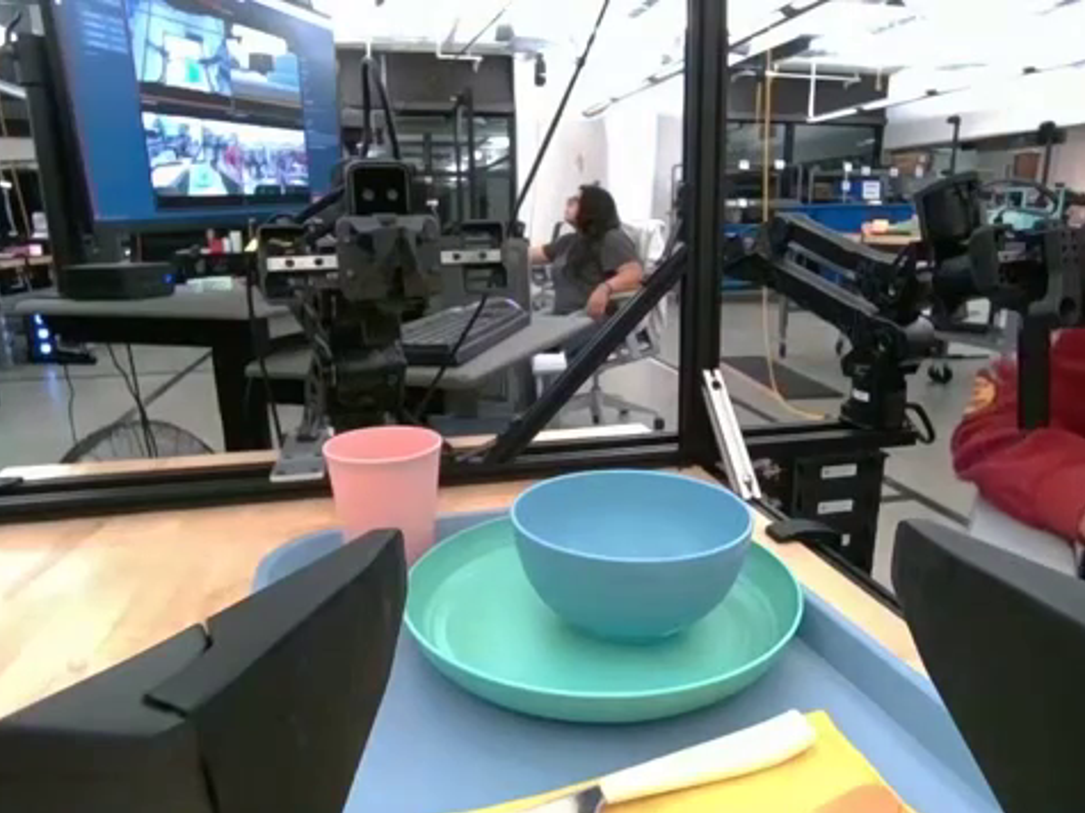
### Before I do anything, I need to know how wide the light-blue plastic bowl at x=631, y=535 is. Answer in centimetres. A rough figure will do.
12 cm

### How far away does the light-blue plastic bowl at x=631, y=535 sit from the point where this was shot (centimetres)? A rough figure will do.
50 cm

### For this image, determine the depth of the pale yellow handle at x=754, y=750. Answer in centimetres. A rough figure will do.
35 cm

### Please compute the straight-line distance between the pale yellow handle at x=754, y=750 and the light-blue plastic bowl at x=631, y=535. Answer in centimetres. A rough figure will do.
18 cm

